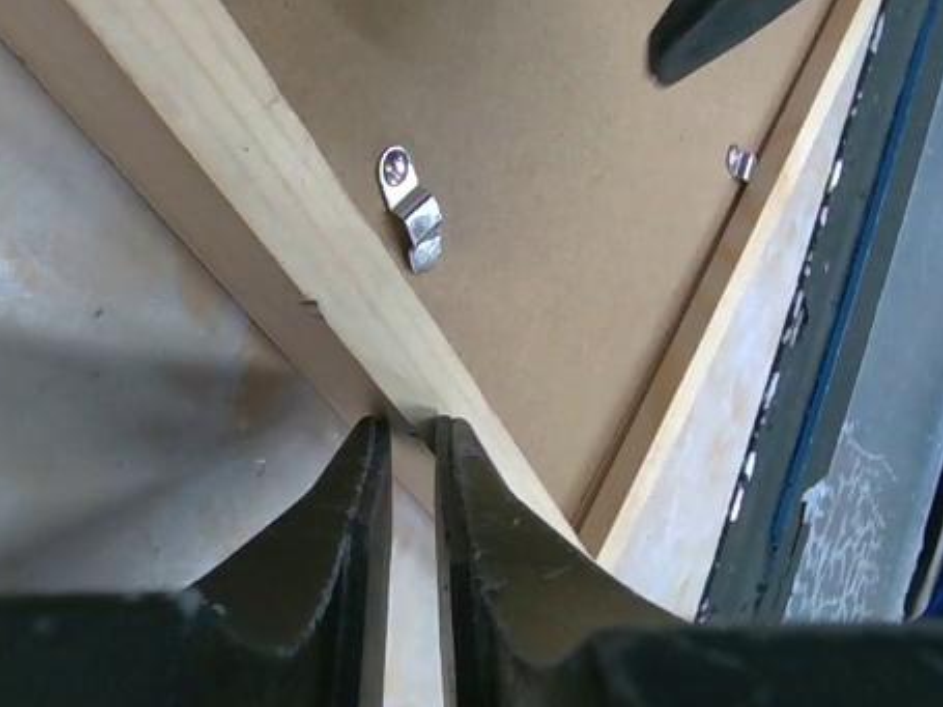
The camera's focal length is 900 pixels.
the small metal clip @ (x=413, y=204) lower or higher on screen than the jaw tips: Higher.
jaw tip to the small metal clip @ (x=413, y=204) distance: 4 cm.
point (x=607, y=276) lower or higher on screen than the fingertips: Higher.
